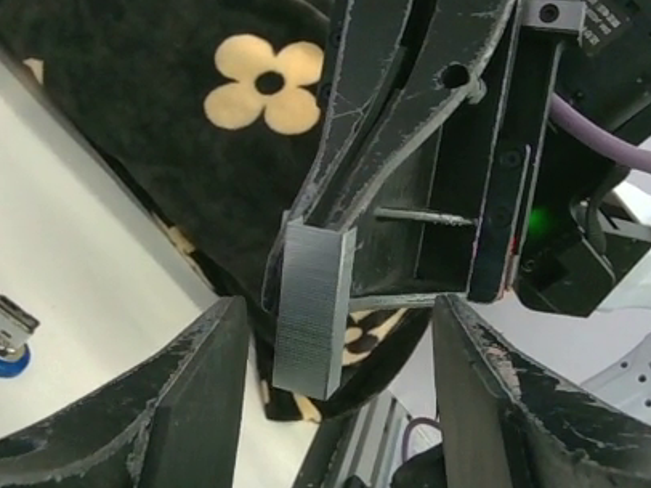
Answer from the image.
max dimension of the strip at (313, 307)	4 cm
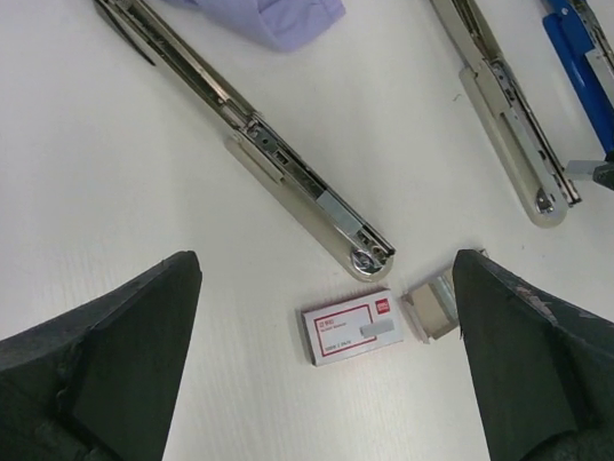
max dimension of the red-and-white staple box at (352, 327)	7 cm
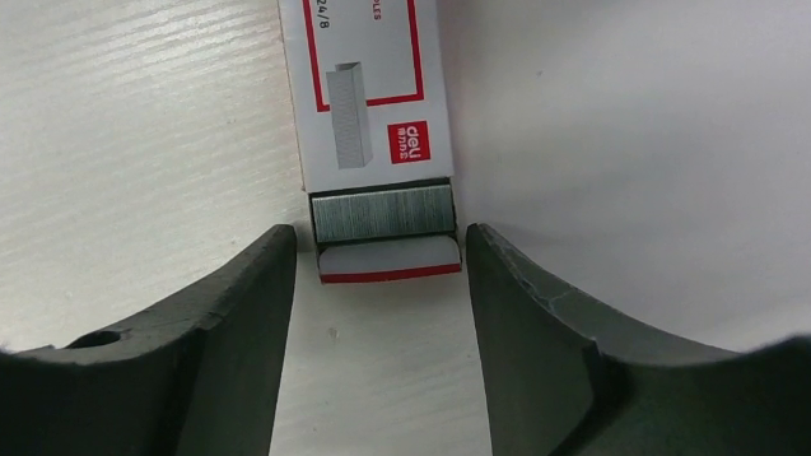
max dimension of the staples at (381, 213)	4 cm
